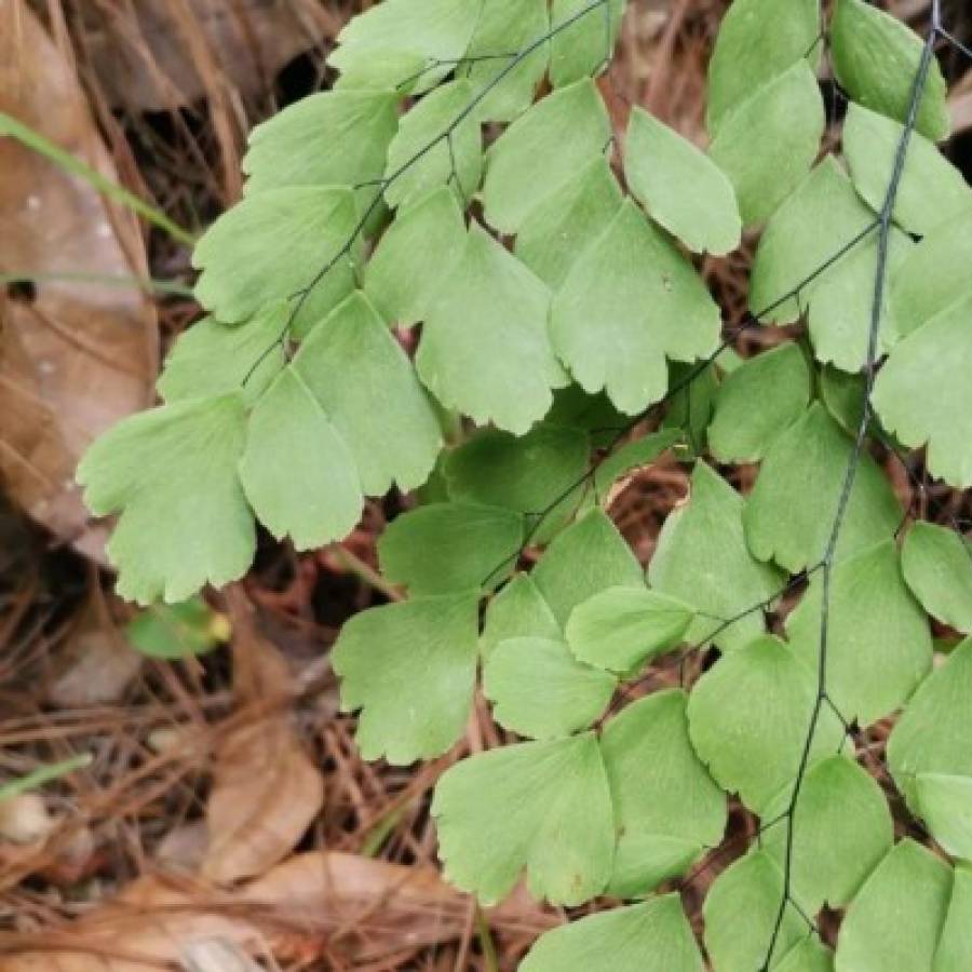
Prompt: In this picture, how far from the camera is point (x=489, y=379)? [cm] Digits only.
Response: 17.6

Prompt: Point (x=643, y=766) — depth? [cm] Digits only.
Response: 18.1

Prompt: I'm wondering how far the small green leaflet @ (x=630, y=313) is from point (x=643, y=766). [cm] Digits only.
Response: 3.9

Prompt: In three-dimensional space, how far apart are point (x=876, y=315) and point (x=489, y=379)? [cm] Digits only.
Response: 3.4

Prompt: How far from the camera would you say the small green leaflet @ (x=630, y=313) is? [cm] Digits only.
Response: 17.8

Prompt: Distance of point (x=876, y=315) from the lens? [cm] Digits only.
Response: 17.8

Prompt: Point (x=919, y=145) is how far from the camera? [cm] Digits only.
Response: 18.0

